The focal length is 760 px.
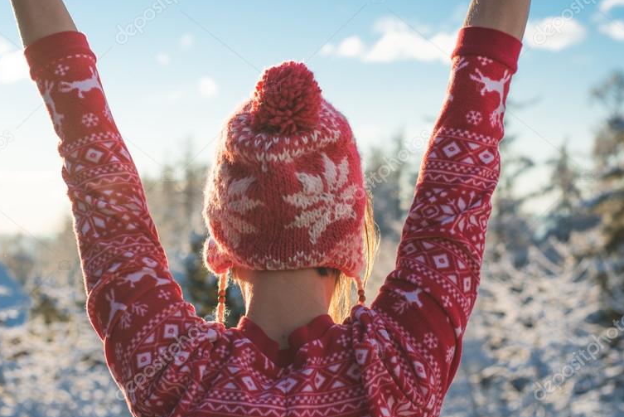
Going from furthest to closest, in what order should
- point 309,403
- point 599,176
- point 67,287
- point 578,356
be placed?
point 599,176, point 67,287, point 578,356, point 309,403

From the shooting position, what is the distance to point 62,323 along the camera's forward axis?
13.2 m

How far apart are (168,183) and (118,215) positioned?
2627 cm

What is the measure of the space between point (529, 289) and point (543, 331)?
96 cm

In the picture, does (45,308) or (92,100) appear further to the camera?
(45,308)

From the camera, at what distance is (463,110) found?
828 millimetres

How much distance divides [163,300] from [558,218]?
756 inches

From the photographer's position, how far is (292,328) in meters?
0.86

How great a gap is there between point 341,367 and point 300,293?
0.13m

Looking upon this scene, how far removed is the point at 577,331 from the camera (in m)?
13.0

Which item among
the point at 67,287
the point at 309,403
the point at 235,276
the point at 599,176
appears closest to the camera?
the point at 309,403

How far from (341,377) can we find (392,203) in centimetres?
1984

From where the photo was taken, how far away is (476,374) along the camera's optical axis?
44.8 feet

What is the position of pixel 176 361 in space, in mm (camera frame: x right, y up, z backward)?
(-139, -158, -783)

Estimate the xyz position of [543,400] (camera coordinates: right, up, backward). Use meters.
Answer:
(3.58, -2.96, -11.56)

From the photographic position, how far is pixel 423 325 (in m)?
0.79

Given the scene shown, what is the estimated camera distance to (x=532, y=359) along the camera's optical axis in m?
11.9

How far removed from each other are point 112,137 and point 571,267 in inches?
509

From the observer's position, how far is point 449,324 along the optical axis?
797mm

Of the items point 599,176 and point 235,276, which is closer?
point 235,276

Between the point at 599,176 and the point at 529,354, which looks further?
the point at 599,176

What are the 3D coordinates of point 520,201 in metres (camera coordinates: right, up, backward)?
(5.19, 0.18, -18.66)

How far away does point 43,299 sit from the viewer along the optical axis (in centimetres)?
1551
